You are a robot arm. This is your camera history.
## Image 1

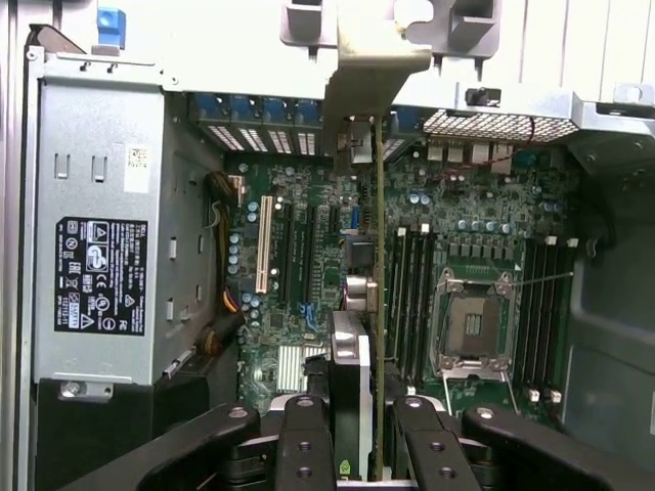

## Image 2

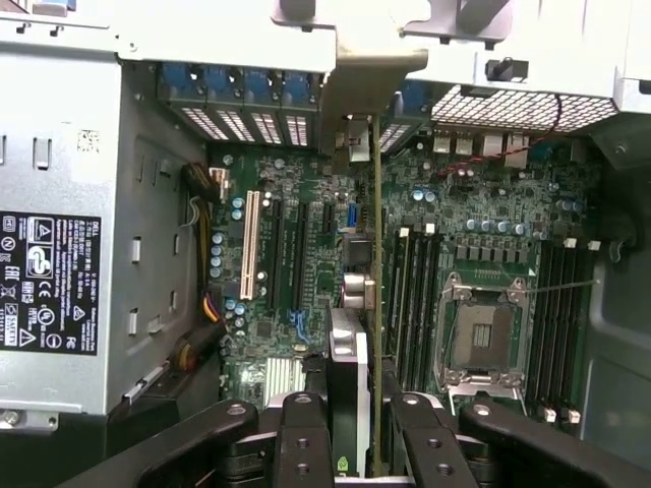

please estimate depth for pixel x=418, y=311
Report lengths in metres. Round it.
0.33 m
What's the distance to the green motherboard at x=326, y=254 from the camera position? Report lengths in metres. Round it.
0.33 m
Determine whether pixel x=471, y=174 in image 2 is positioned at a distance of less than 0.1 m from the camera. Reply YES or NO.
NO
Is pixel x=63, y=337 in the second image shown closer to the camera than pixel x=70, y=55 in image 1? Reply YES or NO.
YES
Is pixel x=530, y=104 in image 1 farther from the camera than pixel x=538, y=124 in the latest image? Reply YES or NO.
NO
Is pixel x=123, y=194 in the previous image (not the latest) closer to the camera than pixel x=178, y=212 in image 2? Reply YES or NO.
YES
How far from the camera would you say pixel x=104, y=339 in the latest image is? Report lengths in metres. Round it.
0.18 m
